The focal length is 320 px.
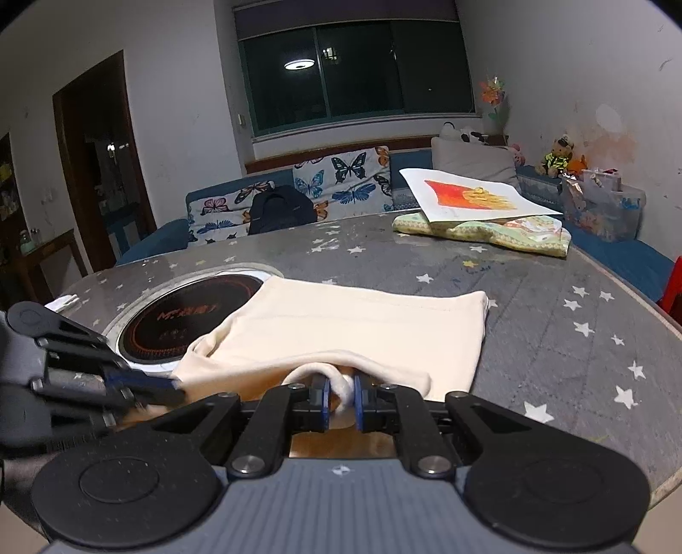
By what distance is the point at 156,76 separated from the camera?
1572mm

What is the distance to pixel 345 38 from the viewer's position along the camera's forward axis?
2.103 meters

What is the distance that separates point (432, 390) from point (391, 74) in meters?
2.930

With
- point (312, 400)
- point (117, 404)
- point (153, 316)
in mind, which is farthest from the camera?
point (153, 316)

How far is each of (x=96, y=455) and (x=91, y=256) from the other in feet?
9.977

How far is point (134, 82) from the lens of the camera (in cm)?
155.2

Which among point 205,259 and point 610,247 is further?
point 610,247

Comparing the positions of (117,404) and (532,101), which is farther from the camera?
(532,101)

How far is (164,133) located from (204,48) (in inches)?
26.96

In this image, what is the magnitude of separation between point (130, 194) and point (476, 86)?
4147mm

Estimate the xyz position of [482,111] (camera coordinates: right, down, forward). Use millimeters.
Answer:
(1262, -1645, 2260)

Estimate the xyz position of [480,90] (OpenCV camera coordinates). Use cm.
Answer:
(124.0, -182.6, 217.1)

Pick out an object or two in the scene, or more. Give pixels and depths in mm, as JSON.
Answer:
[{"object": "folded green patterned cloth", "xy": [486, 232], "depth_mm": 448}, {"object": "printed white sheet", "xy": [473, 194], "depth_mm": 575}, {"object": "round black hob", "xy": [187, 315], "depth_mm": 410}, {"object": "cream garment", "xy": [341, 323], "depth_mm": 279}, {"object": "grey star-patterned table", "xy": [554, 307], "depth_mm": 284}]

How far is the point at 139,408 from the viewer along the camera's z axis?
162 mm

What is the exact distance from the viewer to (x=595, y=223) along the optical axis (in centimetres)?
109.5

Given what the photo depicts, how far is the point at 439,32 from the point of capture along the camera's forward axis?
6.740 feet

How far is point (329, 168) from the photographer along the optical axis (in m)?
1.806

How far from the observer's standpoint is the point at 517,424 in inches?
2.72
